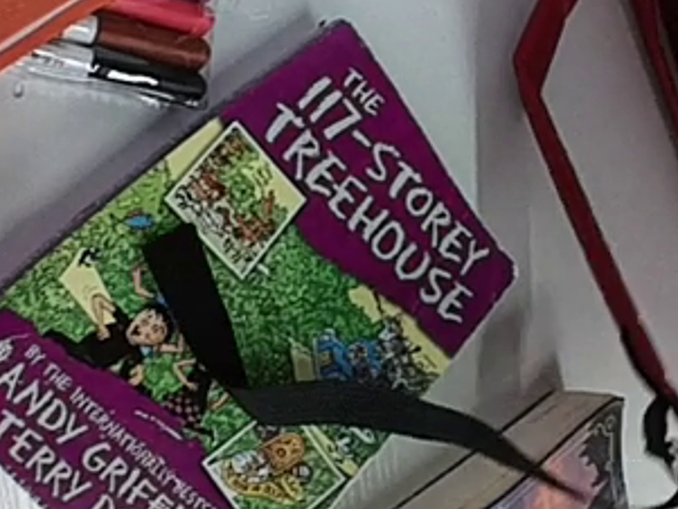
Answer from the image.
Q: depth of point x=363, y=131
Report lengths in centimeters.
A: Approx. 28.6 cm
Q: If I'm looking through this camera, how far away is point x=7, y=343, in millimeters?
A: Approx. 211 mm
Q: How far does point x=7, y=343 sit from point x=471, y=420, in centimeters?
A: Approx. 19.2 cm
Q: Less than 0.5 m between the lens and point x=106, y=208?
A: Yes
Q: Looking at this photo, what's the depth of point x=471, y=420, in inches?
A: Approx. 12.5 in
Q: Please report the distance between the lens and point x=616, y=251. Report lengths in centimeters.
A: Approx. 34.1 cm
